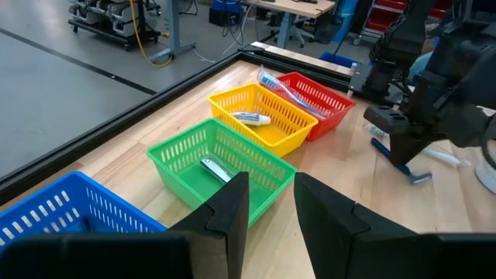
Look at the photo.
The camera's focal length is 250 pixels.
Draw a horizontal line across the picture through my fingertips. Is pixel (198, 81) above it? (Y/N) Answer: Y.
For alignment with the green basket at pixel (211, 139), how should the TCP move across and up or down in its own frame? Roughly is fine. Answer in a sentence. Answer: Go 7 centimeters to the left and 7 centimeters down.
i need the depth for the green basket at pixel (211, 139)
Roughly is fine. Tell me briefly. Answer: Maybe 37 centimeters.
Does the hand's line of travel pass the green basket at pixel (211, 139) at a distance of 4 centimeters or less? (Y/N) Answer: N
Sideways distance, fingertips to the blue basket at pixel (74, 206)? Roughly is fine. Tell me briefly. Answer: Approximately 20 centimeters to the left.
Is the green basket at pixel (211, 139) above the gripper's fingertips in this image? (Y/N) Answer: Y.
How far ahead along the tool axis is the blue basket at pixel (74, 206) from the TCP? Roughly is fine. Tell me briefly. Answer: 13 centimeters.
